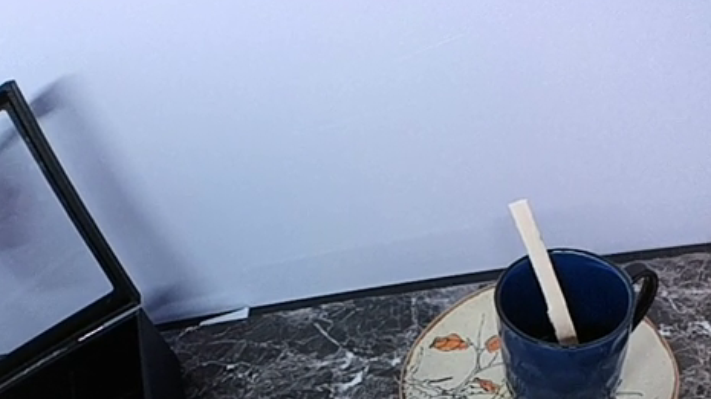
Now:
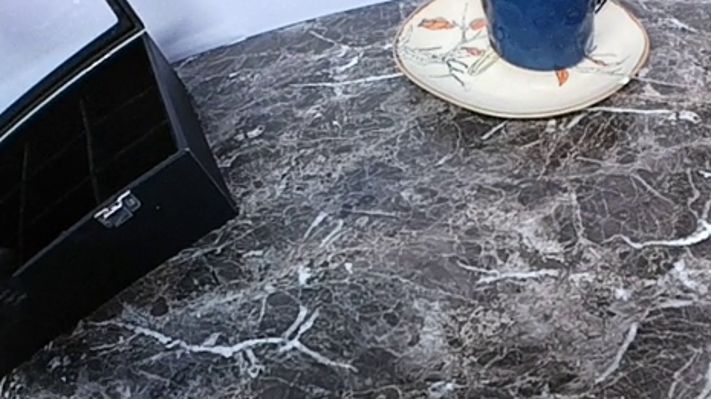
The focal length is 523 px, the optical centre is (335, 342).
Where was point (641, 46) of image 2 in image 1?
[670, 387]
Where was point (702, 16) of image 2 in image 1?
out of view
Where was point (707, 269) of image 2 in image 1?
out of view
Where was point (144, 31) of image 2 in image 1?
[139, 307]
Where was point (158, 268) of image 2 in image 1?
out of view
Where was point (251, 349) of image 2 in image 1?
out of view
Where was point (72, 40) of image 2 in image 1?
[67, 297]
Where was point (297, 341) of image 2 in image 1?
out of view
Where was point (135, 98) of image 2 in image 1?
[124, 396]
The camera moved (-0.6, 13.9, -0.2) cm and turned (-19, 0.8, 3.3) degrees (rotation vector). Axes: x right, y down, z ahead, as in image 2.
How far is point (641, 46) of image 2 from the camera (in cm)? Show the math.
In image 1: (670, 387)
Lens distortion: too large to triangulate
Depth: about 30.5 cm
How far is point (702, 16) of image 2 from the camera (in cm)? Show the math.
In image 1: out of view, so can't triangulate
Depth: about 33.4 cm
